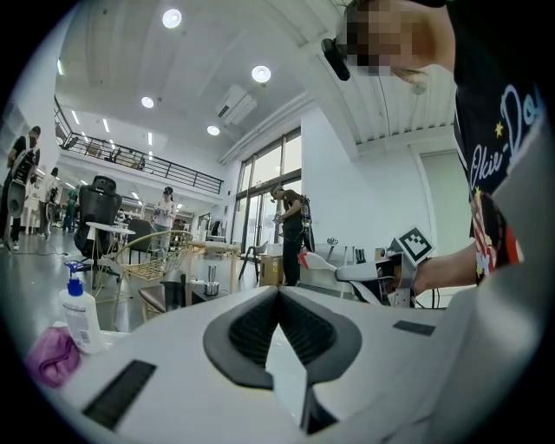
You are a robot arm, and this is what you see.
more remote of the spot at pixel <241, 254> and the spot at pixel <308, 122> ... The spot at pixel <241, 254>
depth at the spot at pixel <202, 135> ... 4.94 m
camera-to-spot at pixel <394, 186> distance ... 1.66 m
